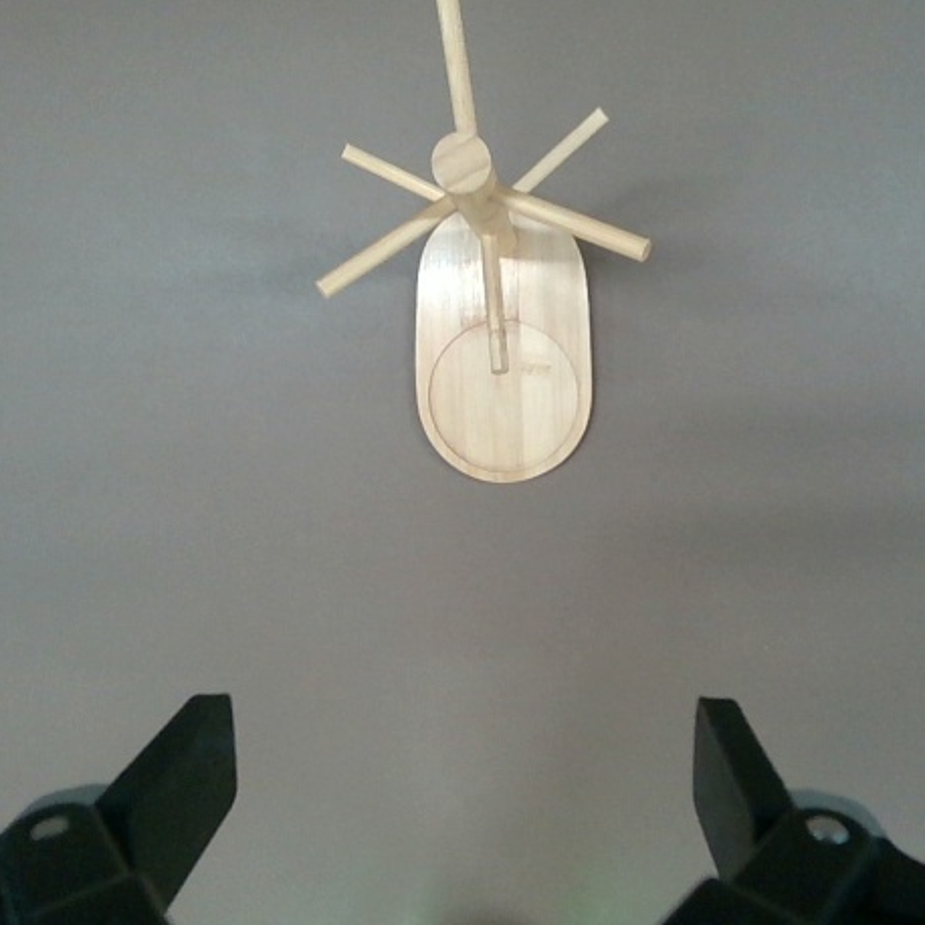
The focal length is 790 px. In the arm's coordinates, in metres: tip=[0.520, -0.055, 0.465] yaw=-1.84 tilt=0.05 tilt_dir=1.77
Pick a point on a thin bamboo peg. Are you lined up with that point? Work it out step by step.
Thin bamboo peg: pixel (459, 101)
Where the gripper would land: (524, 464)
Error right in the picture ≈ -0.018 m
Error up in the picture ≈ 0.198 m
Picture right, in the arm's axes = (cos(yaw), sin(yaw)) = (cos(-1.84), sin(-1.84)) = (-0.266, -0.964)
Picture up, in the arm's axes = (-sin(yaw), cos(yaw)) = (0.964, -0.266)
Move = error right * picture right + error up * picture up = -0.018 * (-0.266, -0.964) + 0.198 * (0.964, -0.266) = (0.196, -0.035) m
Target = tip + move = (0.520, -0.055) + (0.196, -0.035) = (0.716, -0.090) m
Length of the move = sqrt(0.196^2 + (-0.035)^2) = 0.199 m
Lined up (within 0.02 m)? 0.199 >= 0.02, so no
